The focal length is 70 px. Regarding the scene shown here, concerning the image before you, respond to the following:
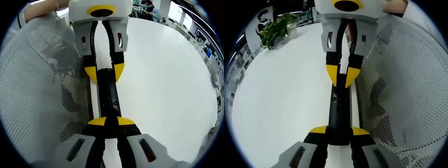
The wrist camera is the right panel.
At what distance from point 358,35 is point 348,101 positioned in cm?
12.3

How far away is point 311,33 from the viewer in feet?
1.396

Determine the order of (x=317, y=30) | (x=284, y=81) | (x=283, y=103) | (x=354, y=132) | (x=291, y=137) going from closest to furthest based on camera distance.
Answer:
1. (x=354, y=132)
2. (x=291, y=137)
3. (x=283, y=103)
4. (x=284, y=81)
5. (x=317, y=30)

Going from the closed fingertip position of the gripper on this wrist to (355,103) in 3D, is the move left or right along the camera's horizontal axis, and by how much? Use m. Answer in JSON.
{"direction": "right", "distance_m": 0.037}

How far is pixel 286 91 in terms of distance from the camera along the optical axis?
0.542ft

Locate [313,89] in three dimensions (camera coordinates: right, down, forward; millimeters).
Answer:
(-63, -1, 172)

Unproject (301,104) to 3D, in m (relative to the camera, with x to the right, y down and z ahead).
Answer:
(-0.087, 0.033, 0.151)

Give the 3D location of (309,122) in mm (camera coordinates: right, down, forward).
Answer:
(-63, 66, 132)

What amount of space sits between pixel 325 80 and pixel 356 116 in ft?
0.386

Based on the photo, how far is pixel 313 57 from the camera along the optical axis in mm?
242

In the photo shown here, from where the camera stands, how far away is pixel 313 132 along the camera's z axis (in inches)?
3.15

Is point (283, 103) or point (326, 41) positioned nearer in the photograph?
point (326, 41)

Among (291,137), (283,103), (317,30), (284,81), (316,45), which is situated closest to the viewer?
(291,137)

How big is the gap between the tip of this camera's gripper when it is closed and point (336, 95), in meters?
0.048

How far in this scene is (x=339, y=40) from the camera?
0.327ft

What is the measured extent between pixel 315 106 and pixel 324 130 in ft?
0.245

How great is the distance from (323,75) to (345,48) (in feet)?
0.567

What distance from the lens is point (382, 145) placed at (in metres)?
0.044

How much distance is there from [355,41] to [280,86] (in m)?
0.230

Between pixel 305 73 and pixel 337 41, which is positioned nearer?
pixel 337 41

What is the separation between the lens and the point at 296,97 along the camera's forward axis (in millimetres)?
158

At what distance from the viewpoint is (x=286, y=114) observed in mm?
134

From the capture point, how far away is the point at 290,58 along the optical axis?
0.797 ft

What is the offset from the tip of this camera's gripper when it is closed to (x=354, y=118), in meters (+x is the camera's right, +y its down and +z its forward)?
(0.032, 0.007, 0.016)

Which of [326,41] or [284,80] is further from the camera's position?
[284,80]

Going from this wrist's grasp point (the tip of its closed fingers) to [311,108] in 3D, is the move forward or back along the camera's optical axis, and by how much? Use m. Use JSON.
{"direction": "forward", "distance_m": 0.024}

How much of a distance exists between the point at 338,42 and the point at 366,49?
0.151 ft
